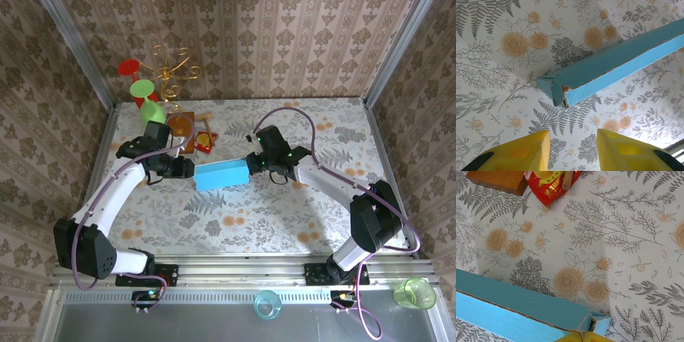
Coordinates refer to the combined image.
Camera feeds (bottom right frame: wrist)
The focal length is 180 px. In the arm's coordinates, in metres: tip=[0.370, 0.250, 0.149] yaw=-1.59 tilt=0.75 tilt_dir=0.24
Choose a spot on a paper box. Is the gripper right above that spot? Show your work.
Paper box: at (501, 310)
Going straight down, the gripper lands at: (606, 331)
Gap right in the image ≈ -0.044 m
Gap up in the image ≈ 0.016 m
Image right, in the arm's axes = (cos(yaw), sin(yaw)) = (cos(-1.59), sin(-1.59)) = (-0.019, -1.000)
Image up, in the arm's axes = (-sin(yaw), cos(yaw)) = (1.000, -0.019)
Move = gap right × image right + gap up × image up = -0.044 × (-0.019, -1.000) + 0.016 × (1.000, -0.019) = (0.017, 0.044) m
New position = tip + move = (0.370, 0.250) + (0.017, 0.044) = (0.387, 0.294) m
Distance to move = √(0.017² + 0.044²) = 0.047 m
Lined up (within 0.02 m)? 0.047 ≥ 0.02, so no
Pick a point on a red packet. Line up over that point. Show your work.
Red packet: at (549, 179)
Going straight down, the gripper lands at: (606, 331)
Gap right in the image ≈ -0.069 m
Gap up in the image ≈ 0.221 m
Image right, in the arm's axes = (cos(yaw), sin(yaw)) = (cos(-1.59), sin(-1.59)) = (-0.019, -1.000)
Image up, in the arm's axes = (-sin(yaw), cos(yaw)) = (1.000, -0.019)
Move = gap right × image right + gap up × image up = -0.069 × (-0.019, -1.000) + 0.221 × (1.000, -0.019) = (0.222, 0.065) m
New position = tip + move = (0.370, 0.250) + (0.222, 0.065) = (0.592, 0.315) m
Distance to move = √(0.222² + 0.065²) = 0.231 m
Lined up before the move (within 0.02 m)? 0.231 ≥ 0.02, so no
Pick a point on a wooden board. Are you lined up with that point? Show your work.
Wooden board: at (497, 177)
Going straight down, the gripper lands at: (606, 331)
Gap right in the image ≈ -0.168 m
Gap up in the image ≈ 0.254 m
Image right, in the arm's axes = (cos(yaw), sin(yaw)) = (cos(-1.59), sin(-1.59)) = (-0.019, -1.000)
Image up, in the arm's axes = (-sin(yaw), cos(yaw)) = (1.000, -0.019)
Move = gap right × image right + gap up × image up = -0.168 × (-0.019, -1.000) + 0.254 × (1.000, -0.019) = (0.257, 0.163) m
New position = tip + move = (0.370, 0.250) + (0.257, 0.163) = (0.627, 0.413) m
Distance to move = √(0.257² + 0.163²) = 0.304 m
Lined up (within 0.02 m)? 0.304 ≥ 0.02, so no
